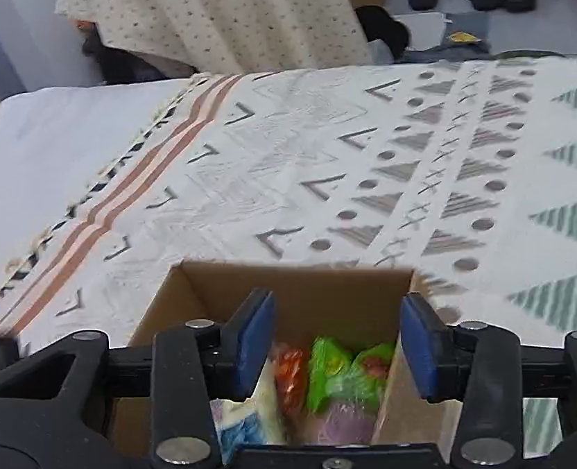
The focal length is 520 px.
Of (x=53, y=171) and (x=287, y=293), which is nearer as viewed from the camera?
(x=287, y=293)

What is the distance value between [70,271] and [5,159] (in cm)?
48.3

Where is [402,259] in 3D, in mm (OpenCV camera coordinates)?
(85, 19, 382)

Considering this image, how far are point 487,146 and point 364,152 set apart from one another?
12.7 centimetres

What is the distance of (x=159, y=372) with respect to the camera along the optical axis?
80 millimetres

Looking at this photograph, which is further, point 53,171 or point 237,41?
point 237,41

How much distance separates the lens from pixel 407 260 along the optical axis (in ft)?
1.25

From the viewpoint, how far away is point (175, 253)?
1.614 ft

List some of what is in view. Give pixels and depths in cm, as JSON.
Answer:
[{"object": "purple packet", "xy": [347, 421], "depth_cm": 26.6}]

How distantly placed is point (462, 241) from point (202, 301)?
0.20 metres

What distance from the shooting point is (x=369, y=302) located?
0.26m

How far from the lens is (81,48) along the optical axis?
1.54 metres

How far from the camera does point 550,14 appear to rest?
1.45 metres

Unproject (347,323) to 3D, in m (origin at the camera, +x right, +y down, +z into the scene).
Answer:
(0.032, 0.050, 0.284)

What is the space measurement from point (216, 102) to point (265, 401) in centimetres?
52.9

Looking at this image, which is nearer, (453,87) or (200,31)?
(453,87)

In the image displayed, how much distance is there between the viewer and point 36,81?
1603mm

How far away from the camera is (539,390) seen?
0.280 ft
